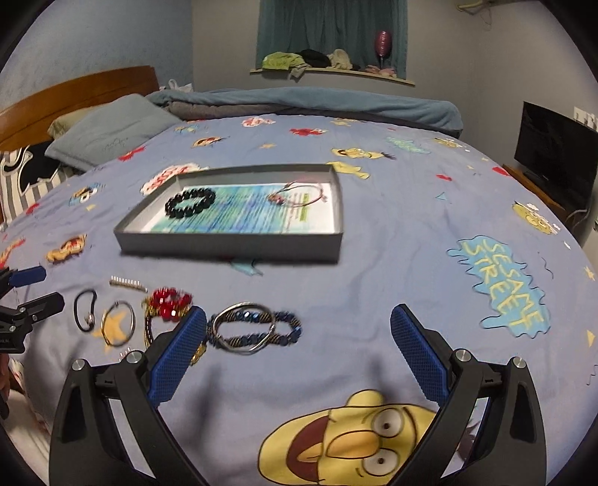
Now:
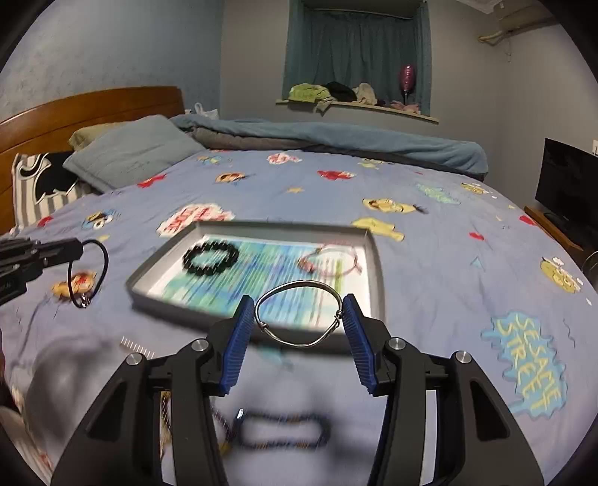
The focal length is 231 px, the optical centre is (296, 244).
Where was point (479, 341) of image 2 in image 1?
[445, 256]
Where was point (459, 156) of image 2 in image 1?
[433, 114]
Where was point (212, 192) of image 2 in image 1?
[189, 155]
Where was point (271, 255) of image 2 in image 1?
[244, 195]
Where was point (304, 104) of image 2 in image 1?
[278, 71]
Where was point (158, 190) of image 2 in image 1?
[139, 160]
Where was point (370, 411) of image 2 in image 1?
[336, 308]
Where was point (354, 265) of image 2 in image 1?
[320, 196]
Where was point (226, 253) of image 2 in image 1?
[204, 197]
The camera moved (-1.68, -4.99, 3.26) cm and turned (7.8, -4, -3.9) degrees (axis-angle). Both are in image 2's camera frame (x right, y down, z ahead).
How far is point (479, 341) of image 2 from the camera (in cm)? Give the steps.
Same point in image 1: (445, 256)
Lens distortion: too large to triangulate
Estimated depth ≈ 17.7 cm
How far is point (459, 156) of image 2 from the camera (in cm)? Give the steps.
Same point in image 1: (433, 114)
Lens distortion: too large to triangulate
Estimated depth ≈ 86.0 cm
